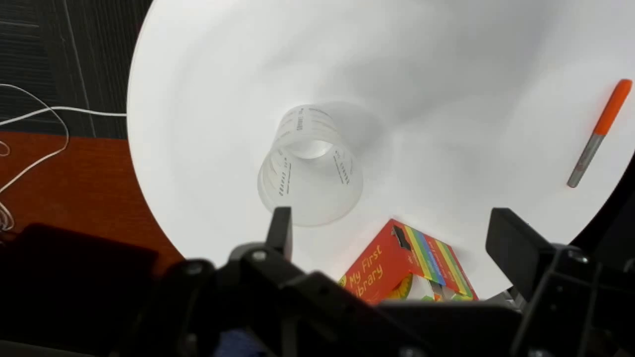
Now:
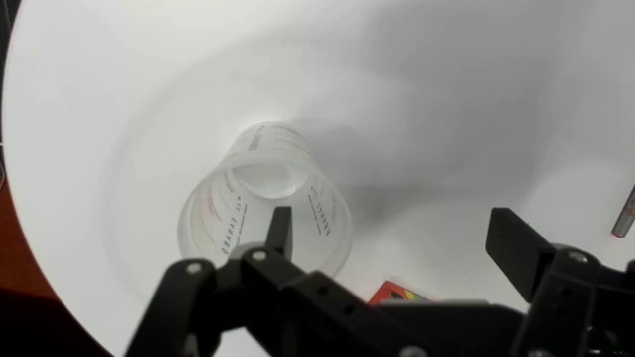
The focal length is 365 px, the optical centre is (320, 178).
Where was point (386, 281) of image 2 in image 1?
[390, 219]
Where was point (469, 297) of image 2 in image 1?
[454, 231]
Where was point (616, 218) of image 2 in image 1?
[571, 173]
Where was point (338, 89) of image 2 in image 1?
[356, 79]
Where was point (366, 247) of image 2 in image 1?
[376, 193]
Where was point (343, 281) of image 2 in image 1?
[359, 218]
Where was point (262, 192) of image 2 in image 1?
[301, 154]
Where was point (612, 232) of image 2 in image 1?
[567, 183]
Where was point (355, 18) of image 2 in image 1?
[368, 29]
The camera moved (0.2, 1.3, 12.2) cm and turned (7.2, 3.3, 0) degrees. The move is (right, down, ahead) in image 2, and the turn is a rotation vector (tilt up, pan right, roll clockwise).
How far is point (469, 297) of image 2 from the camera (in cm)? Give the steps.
In image 1: (454, 231)
Lens distortion: small
Without the rotation = (454, 231) rotated by (-7.2, -3.3, 0) degrees = (434, 277)
Shift in x = 434 − 469 = -35 px
Pixels from centre = 434 − 320 = 114 px
Depth = (focal length × move right − pixels from centre × move ahead) / shift = (365 × 0.2 − 114 × 12.2) / (-35) = (73 − 1390.8) / (-35) = -1317.8 / (-35) = 37.7 cm
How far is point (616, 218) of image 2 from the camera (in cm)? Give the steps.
In image 1: (571, 173)
Lens distortion: small
Without the rotation = (571, 173) rotated by (-7.2, -3.3, 0) degrees = (543, 218)
Shift in x = 543 − 616 = -73 px
Pixels from centre = 543 − 320 = 223 px
Depth = (focal length × move right − pixels from centre × move ahead) / shift = (365 × 0.2 − 223 × 12.2) / (-73) = (73 − 2720.6) / (-73) = -2647.6 / (-73) = 36.3 cm
